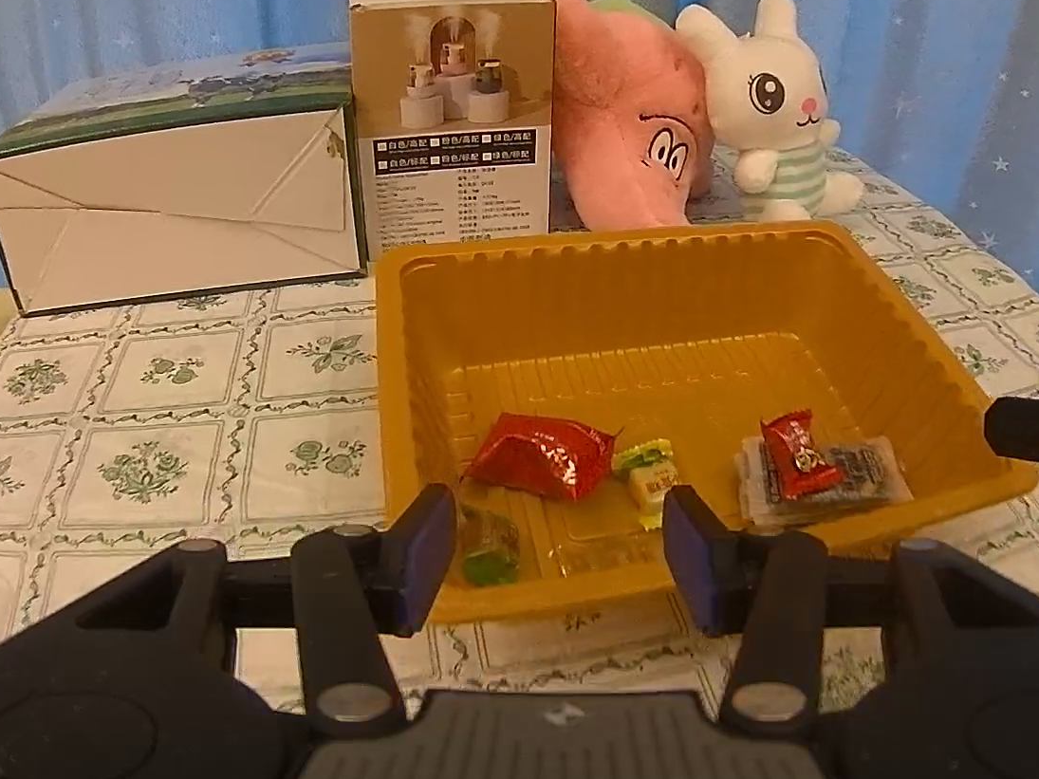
If the ribbed yellow plastic tray at (677,288) marks the destination, how far should the red foil packet at (544,454) travel left/right, up/down and forward/back as the camera sees it? Answer in millimetres. Right 73 mm, up 78 mm and forward 91 mm.
Image question: is the red foil packet up or down from the upright box at (454,194)? Down.
The ribbed yellow plastic tray at (677,288) doesn't move. Which way, right or left, does the upright box at (454,194) need to travel in the image to reach it? Right.
Robot gripper fingers open to 20 mm: is the red foil packet too wide to fit between them? Yes.
